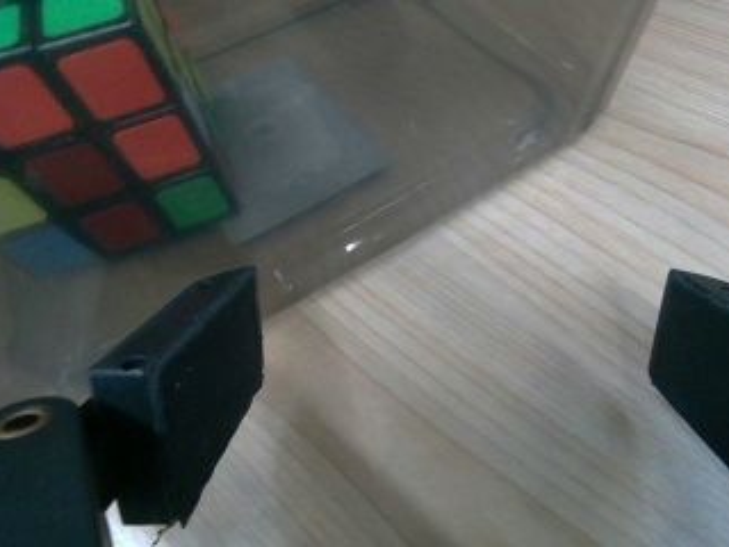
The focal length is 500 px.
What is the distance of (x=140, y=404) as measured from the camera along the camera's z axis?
6.3cm

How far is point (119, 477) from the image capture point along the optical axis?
0.066 m

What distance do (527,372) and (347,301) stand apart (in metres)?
0.048

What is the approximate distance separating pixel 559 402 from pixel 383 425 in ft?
0.129

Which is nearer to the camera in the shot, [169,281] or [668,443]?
[668,443]

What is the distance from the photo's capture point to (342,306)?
127 mm

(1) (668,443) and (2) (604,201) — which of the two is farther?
(2) (604,201)

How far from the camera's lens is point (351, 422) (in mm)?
111

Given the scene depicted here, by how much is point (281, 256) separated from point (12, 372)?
63mm

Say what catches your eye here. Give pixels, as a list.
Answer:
- colourful puzzle cube (48, 112)

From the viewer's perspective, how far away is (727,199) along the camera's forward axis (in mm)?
129

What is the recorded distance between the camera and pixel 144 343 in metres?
0.069

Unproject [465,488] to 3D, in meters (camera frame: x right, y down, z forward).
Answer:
(0.021, 0.044, 0.100)

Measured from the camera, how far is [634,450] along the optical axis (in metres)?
0.099

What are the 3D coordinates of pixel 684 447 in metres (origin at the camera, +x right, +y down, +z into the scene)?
(0.067, 0.037, 0.098)

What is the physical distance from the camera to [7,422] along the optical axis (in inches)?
2.45

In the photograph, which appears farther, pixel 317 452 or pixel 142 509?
pixel 317 452
